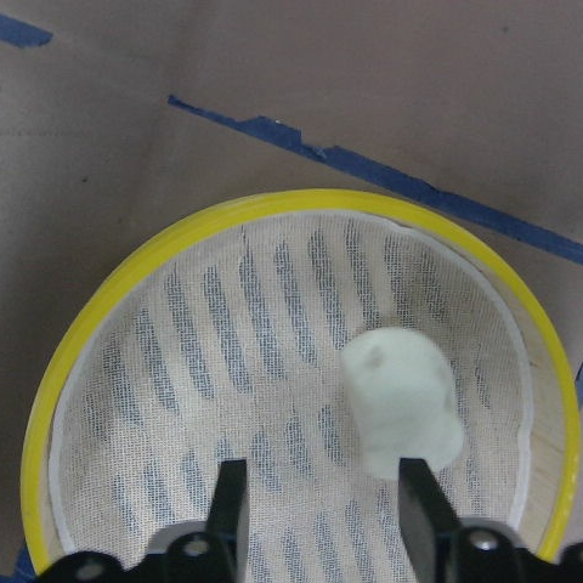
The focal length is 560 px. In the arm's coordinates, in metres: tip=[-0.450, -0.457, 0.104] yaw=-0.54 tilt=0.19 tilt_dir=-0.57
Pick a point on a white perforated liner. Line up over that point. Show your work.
White perforated liner: pixel (209, 367)
Spot straight below the gripper: (268, 398)
Error right in the image ≈ -0.026 m
Error up in the image ≈ 0.017 m
Image right, in the arm's axes = (cos(yaw), sin(yaw)) = (cos(-0.54), sin(-0.54)) = (0.858, -0.514)
Image up, in the arm's axes = (-sin(yaw), cos(yaw)) = (0.514, 0.858)
Move = error right · image right + error up · image up = -0.026 · (0.858, -0.514) + 0.017 · (0.514, 0.858) = (-0.014, 0.028) m
New position = tip + move = (-0.450, -0.457) + (-0.014, 0.028) = (-0.464, -0.429) m
Length of the move = √((-0.014)² + 0.028²) = 0.031 m
Lined up before the move (within 0.02 m)? 0.031 ≥ 0.02, so no
